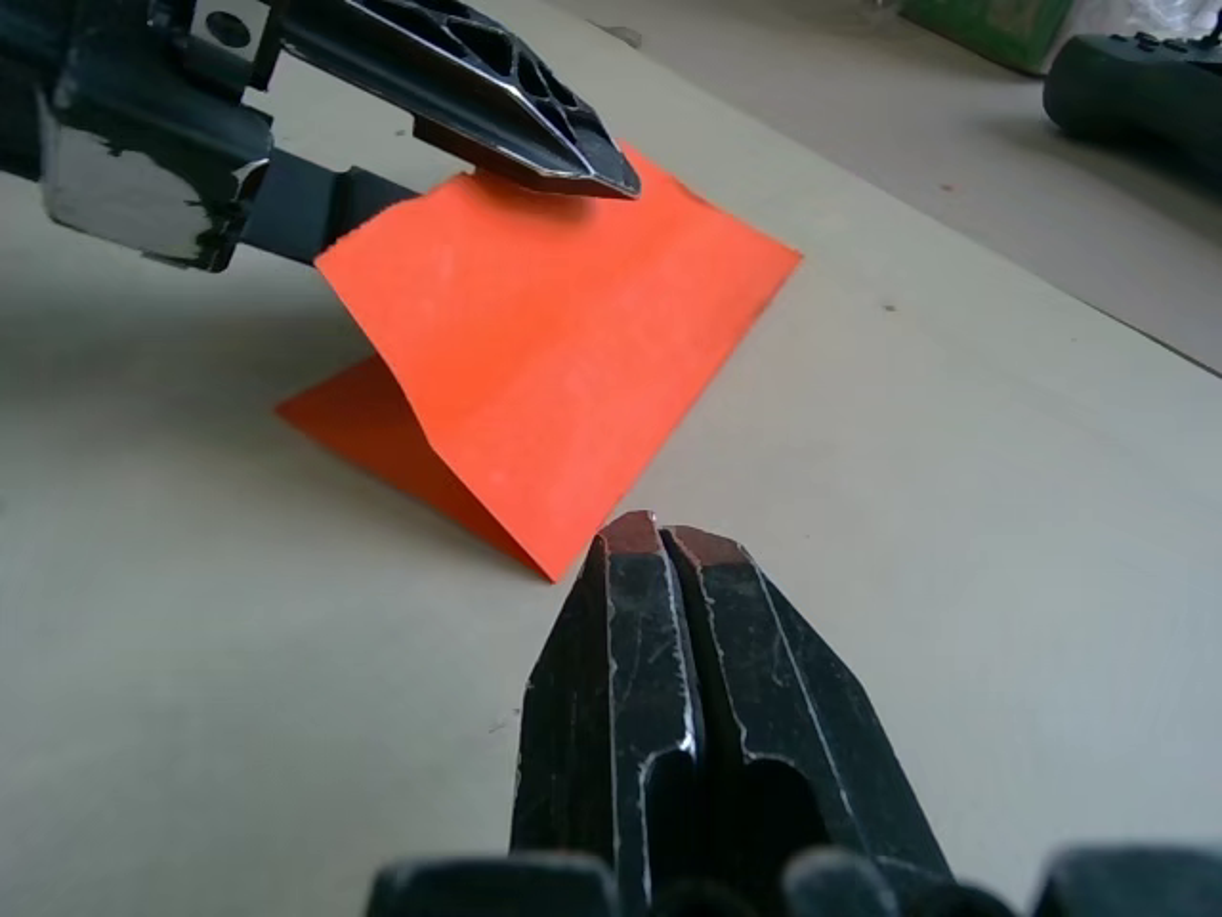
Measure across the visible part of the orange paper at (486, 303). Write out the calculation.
True span ≈ 7.5 cm
Endpoints: (362, 226), (677, 421)
Apparent span = √((677 - 362)² + (421 - 226)²) = 370 px
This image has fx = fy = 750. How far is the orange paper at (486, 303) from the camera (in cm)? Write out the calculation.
Distance = focal length × true span / apparent span = 750 × 7.5 / 370 = 15.2 cm
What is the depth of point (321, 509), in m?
0.142
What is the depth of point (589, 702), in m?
0.063
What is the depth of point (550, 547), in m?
0.140
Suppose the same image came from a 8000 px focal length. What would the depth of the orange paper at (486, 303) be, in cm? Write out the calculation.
Distance = focal length × true span / apparent span = 8000 × 7.5 / 370 = 162.2 cm
